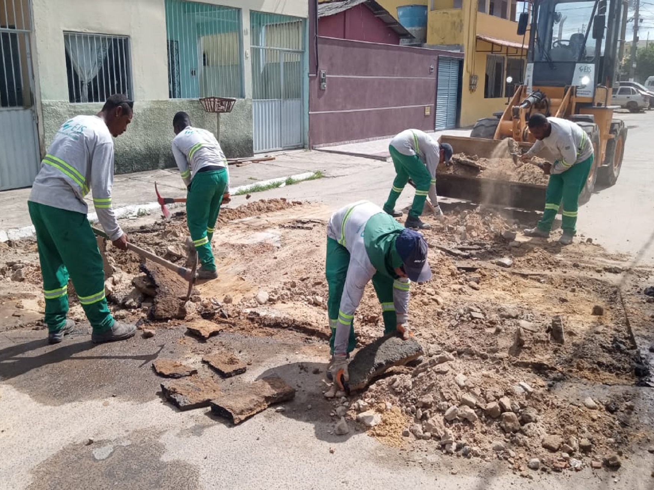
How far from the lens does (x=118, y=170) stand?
1159 cm

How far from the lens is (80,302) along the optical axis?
473 centimetres

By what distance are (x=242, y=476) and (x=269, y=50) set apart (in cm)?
1312

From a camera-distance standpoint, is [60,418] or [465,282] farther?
[465,282]

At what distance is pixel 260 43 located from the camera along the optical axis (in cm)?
1462

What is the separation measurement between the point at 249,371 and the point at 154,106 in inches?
350

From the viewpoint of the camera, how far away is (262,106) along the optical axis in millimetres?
14764

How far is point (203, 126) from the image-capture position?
12965 mm

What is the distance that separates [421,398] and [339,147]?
13.6m

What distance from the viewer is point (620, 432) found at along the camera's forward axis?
3555 millimetres

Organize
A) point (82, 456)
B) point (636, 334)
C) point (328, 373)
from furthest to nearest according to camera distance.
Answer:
point (636, 334)
point (328, 373)
point (82, 456)

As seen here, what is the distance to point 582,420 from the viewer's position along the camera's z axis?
3.57 m

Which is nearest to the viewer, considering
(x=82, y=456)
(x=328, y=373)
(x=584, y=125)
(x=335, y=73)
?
(x=82, y=456)

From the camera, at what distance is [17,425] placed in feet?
11.7

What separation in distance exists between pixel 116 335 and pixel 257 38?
11360mm

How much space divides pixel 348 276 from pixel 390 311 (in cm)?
77

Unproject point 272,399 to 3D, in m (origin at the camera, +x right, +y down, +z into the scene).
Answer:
(-0.34, 0.97, 3.82)

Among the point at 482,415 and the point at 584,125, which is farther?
the point at 584,125

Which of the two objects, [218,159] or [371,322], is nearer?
[371,322]

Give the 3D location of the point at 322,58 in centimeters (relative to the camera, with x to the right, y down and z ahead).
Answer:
(-11, -490, 1602)

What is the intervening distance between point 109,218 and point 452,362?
2.67 metres

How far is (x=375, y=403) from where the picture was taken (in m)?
3.76

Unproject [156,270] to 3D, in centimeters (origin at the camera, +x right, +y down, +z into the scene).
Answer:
(-151, 23, 538)
